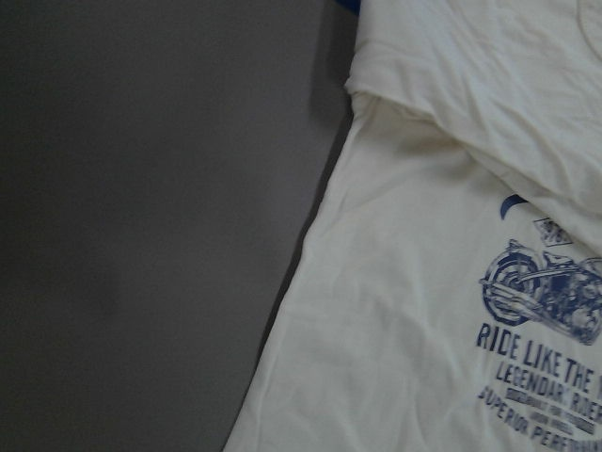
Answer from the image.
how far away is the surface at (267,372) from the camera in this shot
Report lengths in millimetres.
About 235 millimetres

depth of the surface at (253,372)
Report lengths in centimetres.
About 23.3 centimetres

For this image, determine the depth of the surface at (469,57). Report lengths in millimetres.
About 287 millimetres

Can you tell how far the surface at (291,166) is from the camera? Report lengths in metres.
About 0.247 metres

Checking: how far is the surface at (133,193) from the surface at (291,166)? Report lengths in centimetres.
About 8.5 centimetres

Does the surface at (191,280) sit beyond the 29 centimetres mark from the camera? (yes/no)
No

